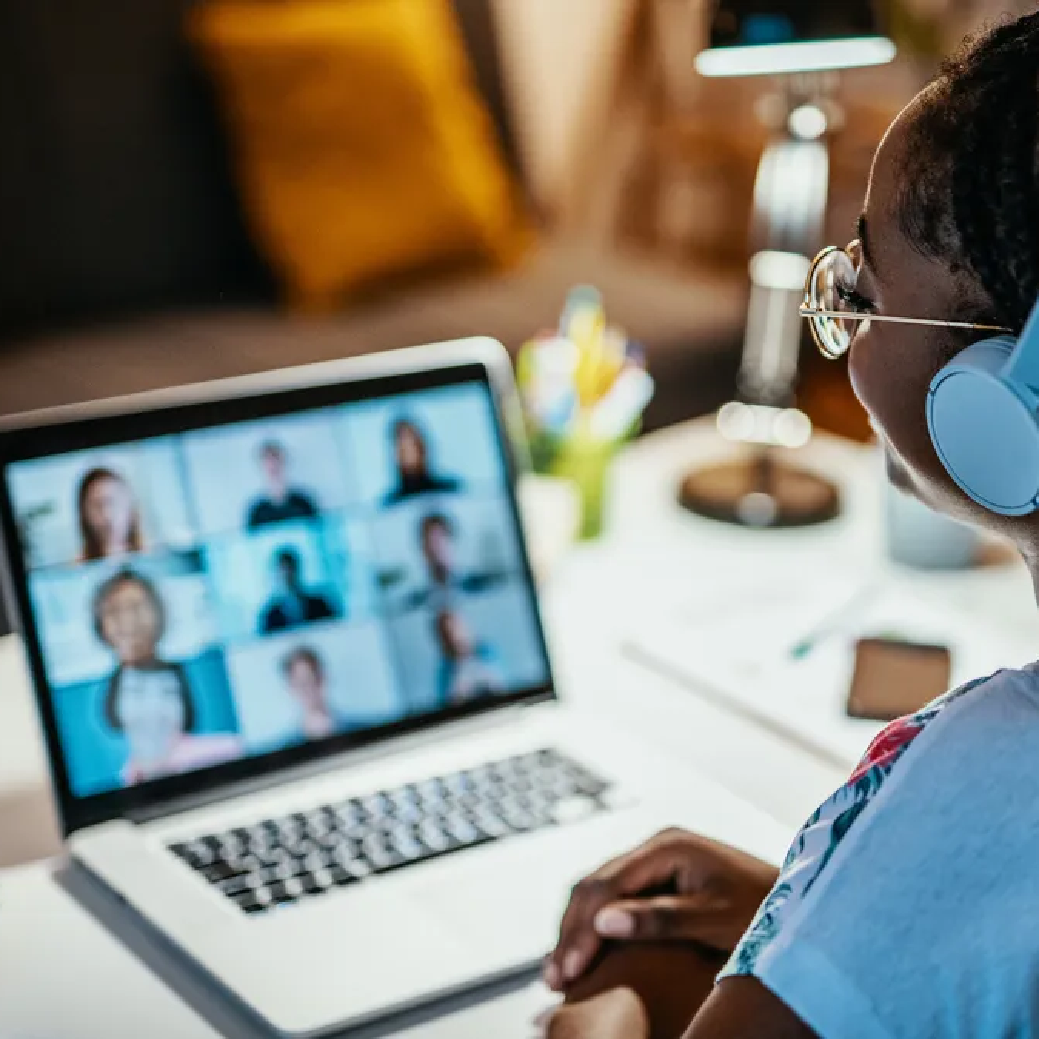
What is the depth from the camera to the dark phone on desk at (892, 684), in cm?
120.5
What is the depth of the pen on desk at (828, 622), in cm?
132.4
